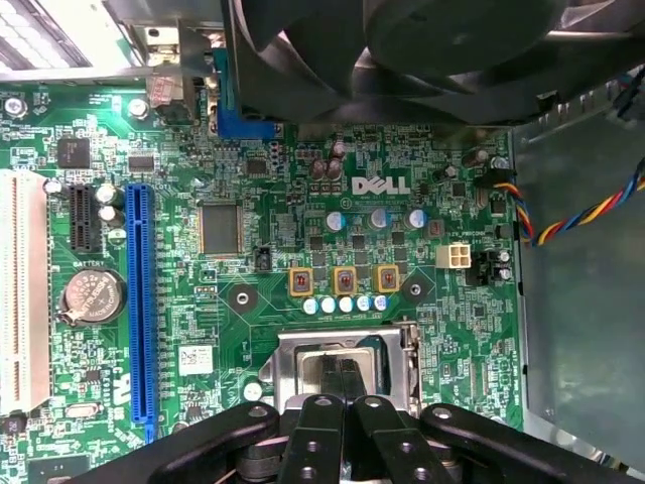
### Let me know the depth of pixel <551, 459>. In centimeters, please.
about 8.5 centimeters

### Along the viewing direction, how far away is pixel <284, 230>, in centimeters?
about 17.1 centimeters

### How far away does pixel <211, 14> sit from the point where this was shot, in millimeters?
about 125 millimeters

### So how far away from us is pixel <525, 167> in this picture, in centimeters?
about 19.0 centimeters

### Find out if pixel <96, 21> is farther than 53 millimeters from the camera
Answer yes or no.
yes

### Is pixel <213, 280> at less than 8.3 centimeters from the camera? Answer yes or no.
no

